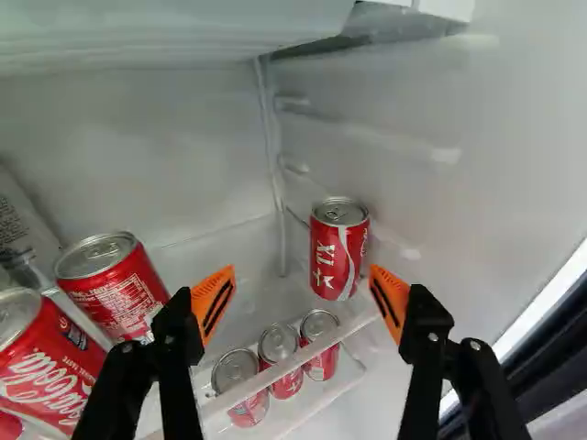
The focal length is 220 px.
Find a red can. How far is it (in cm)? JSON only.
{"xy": [337, 256], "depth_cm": 20.4}
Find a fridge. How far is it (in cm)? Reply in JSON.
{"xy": [138, 137], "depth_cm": 27.7}
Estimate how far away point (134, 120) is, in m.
0.268
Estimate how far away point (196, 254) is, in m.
0.375
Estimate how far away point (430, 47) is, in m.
0.133
